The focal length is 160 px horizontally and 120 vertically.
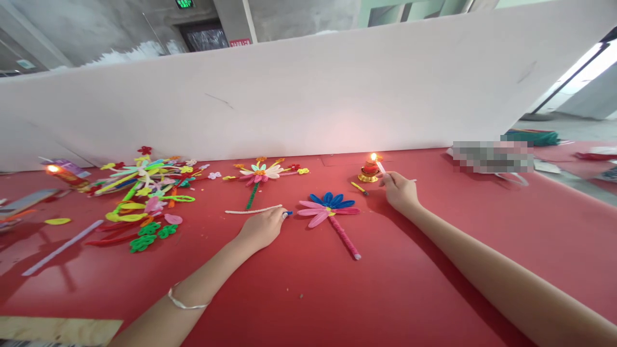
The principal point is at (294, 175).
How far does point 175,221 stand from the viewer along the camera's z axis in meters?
0.38

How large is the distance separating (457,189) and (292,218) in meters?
0.43

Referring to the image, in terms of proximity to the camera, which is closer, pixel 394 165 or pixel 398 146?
pixel 394 165

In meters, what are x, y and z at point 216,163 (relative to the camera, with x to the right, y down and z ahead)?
(-0.308, -0.061, 0.618)

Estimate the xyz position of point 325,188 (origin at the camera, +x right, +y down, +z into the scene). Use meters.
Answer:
(0.089, 0.049, 0.438)

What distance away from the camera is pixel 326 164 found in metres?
0.55

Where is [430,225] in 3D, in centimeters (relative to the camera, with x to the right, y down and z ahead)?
(24.6, 11.9, 28.1)

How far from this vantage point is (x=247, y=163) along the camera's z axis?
1.944ft

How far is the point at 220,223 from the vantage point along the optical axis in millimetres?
371

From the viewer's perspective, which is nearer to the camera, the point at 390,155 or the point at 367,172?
the point at 367,172

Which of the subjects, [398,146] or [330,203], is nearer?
[330,203]

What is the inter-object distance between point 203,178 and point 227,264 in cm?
39.0

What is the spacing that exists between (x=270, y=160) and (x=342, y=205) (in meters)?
0.35

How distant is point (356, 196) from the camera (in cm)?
40.0

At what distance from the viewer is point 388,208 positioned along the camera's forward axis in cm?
35.9

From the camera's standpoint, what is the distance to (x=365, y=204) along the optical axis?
37.5cm

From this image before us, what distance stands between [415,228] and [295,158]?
1.407ft

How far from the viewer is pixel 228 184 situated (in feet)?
1.62

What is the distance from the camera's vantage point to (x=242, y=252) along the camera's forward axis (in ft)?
0.89

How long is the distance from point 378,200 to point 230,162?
0.53 meters

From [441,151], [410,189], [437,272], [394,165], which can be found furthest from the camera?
[441,151]

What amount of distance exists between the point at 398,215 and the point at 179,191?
2.009 feet

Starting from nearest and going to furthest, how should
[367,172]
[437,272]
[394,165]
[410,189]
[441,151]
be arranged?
[437,272], [410,189], [367,172], [394,165], [441,151]
